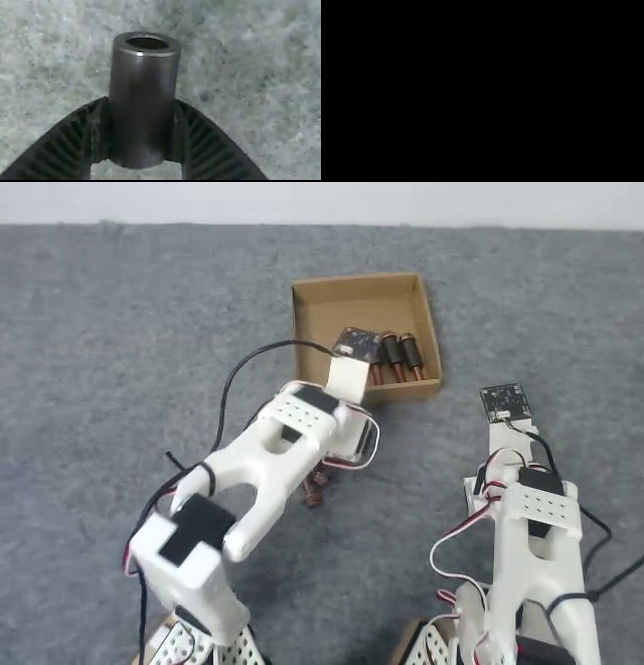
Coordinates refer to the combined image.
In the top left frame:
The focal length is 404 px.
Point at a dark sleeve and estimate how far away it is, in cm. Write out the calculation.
Position in the image: (142, 83)
Edge pixels: (136, 168), (148, 33)
Size in the image = √((148 − 136)² + (168 − 33)²) = 136 px
Physical size ≈ 4.0 cm
Depth = focal length × physical size / size in the image = 404 × 4.0 / 136 = 11.9 cm
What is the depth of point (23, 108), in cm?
13.5
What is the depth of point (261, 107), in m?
0.14
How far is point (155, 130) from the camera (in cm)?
11.6
